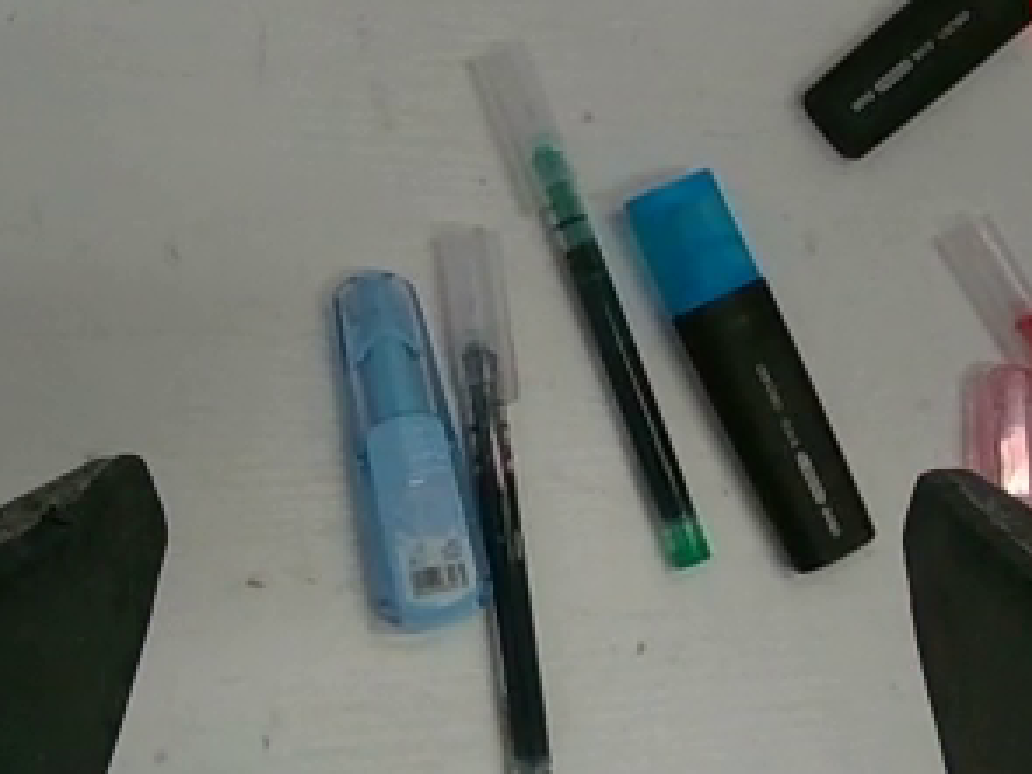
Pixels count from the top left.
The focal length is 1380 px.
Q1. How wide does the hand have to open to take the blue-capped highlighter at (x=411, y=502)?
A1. 2.4 cm

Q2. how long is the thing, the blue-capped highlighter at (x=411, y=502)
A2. 8.4 cm

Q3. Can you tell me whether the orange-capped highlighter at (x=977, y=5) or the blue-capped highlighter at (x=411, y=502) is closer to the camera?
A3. the blue-capped highlighter

